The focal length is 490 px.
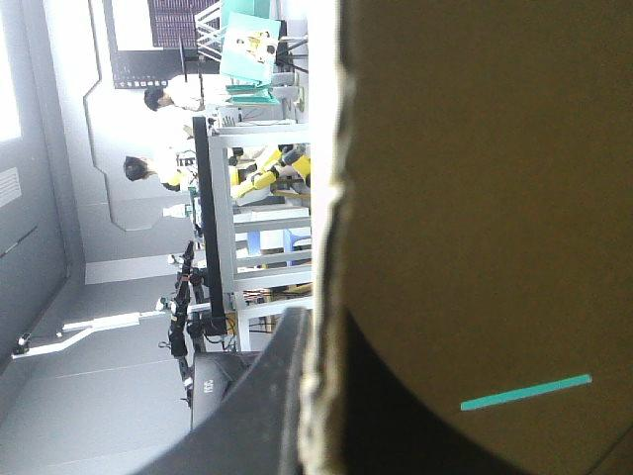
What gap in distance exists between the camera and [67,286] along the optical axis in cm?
544.5

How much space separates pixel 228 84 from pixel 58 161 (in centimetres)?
278.2

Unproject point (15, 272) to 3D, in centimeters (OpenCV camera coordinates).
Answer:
(-267.0, 53.8, 444.1)

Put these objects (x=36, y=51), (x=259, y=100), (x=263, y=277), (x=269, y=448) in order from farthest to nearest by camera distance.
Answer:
(x=36, y=51) → (x=259, y=100) → (x=263, y=277) → (x=269, y=448)

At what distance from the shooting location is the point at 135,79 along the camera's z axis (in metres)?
5.323

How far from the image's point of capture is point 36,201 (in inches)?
194.65

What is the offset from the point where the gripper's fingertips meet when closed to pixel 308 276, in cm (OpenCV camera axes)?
(-2.1, 23.1, 189.0)

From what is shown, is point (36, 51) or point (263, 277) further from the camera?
point (36, 51)

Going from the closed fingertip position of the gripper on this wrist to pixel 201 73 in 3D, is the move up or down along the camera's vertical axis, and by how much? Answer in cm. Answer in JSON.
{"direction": "up", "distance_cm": 102.8}

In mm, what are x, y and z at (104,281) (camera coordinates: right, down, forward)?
(-2343, 774, 5539)

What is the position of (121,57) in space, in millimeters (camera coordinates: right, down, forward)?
(-2036, -1651, 5247)

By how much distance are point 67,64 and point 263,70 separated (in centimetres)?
289.3

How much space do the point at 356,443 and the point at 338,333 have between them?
3.5cm

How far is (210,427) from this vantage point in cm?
6.9

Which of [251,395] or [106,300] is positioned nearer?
[251,395]

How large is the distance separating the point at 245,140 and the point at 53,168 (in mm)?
4260

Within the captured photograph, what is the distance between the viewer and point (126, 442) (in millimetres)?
3064

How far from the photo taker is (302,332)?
10.1cm

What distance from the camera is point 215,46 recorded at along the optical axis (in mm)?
3453

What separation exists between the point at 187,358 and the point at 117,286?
12.144ft

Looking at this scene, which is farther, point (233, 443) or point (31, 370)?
point (31, 370)

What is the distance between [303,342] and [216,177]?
179.5cm

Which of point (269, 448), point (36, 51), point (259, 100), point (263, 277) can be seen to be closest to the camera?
point (269, 448)

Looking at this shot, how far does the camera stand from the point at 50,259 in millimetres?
5136

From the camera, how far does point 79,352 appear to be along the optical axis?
3948mm

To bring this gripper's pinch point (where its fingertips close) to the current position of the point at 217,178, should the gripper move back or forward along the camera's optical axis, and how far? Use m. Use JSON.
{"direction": "forward", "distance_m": 1.731}

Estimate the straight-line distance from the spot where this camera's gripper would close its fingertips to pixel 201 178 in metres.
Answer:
1.753
